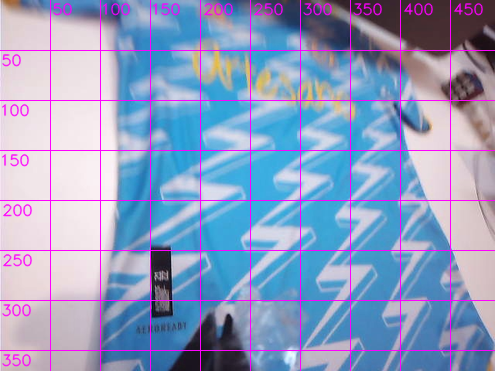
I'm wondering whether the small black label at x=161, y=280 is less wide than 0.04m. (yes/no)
yes
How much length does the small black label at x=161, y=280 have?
0.053m
